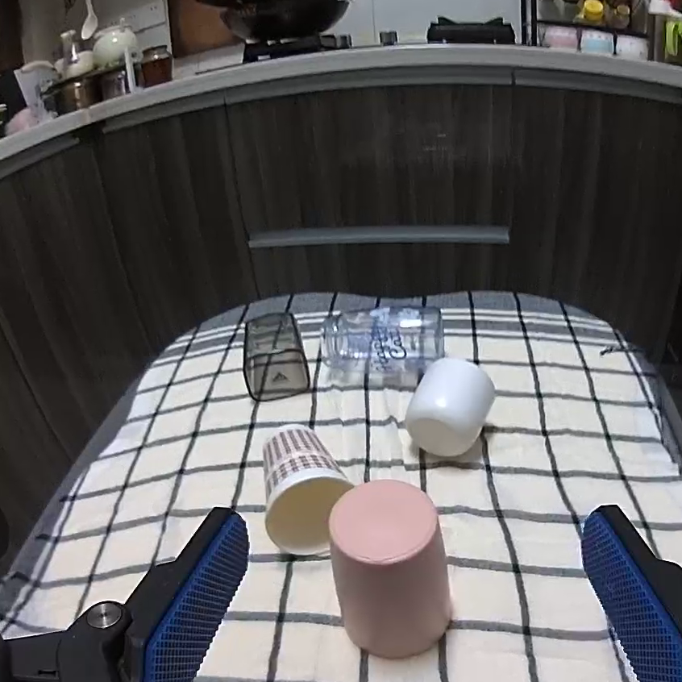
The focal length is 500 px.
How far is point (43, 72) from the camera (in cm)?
104.8
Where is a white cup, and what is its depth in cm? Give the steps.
Pixel: (449, 417)
Endpoints: (429, 456), (468, 360)
Size in pixels = √((468 − 429)² + (456 − 360)²) = 104 px
Real size ≈ 8.9 cm
Distance from the camera = focal length × real size ÷ size in pixels = 500 × 8.9 ÷ 104 = 42.8 cm
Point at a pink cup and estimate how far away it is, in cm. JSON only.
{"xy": [390, 567], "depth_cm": 23.2}
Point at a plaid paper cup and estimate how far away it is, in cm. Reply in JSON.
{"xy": [301, 496], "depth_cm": 32.6}
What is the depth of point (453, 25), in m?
0.92
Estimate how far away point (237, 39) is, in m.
1.21
